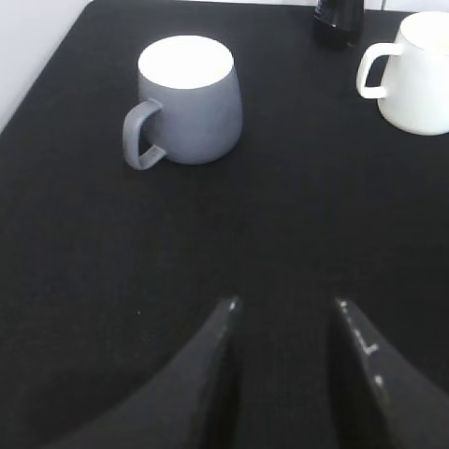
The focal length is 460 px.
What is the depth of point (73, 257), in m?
0.34
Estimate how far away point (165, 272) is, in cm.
33.2
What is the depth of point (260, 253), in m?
0.35
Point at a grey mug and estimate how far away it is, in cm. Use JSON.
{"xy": [189, 101], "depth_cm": 36.3}
